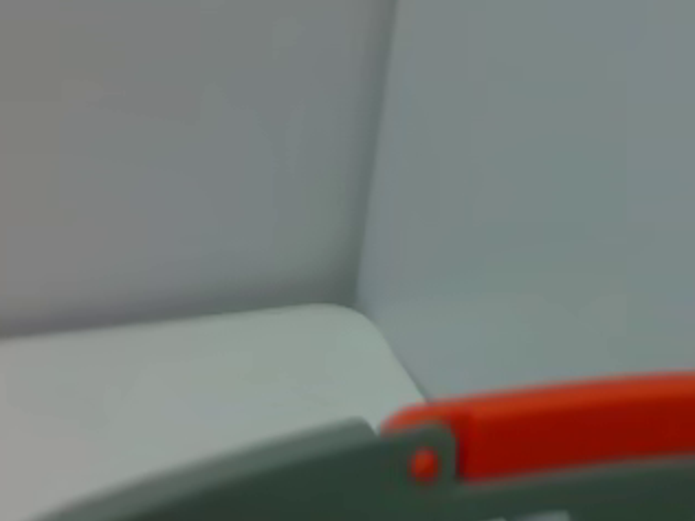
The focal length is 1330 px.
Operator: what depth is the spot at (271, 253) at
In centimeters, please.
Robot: 69.9 cm
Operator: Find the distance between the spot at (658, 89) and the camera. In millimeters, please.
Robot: 481 mm
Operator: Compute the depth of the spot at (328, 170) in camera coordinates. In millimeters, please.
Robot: 680 mm
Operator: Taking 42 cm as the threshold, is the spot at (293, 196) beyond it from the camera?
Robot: yes
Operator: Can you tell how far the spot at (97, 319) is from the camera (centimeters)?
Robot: 68.2 cm
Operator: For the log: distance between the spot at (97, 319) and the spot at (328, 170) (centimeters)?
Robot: 13.7 cm
